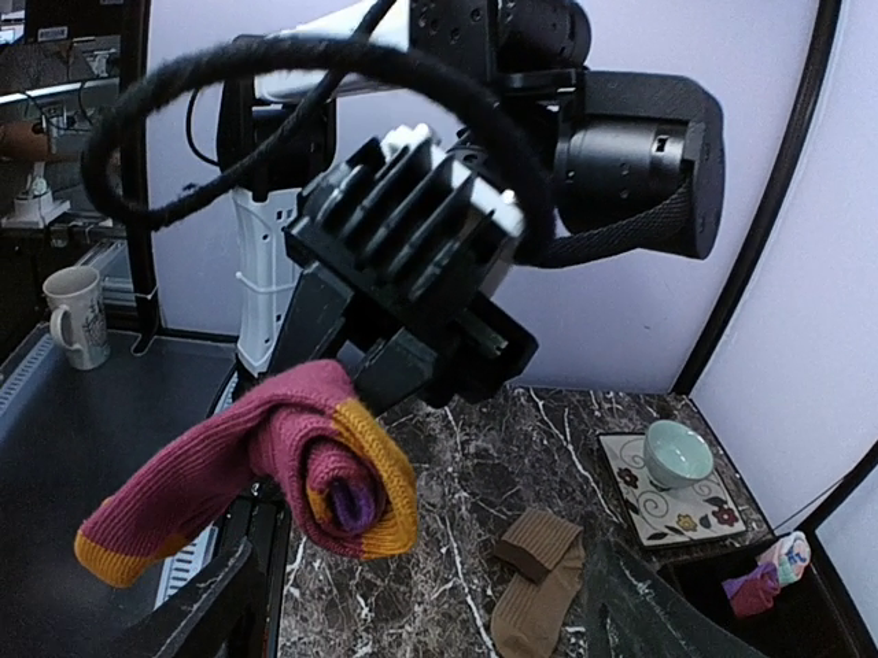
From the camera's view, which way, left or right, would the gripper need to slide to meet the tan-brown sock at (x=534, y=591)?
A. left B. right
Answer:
B
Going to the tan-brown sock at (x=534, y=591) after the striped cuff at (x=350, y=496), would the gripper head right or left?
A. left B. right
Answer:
B
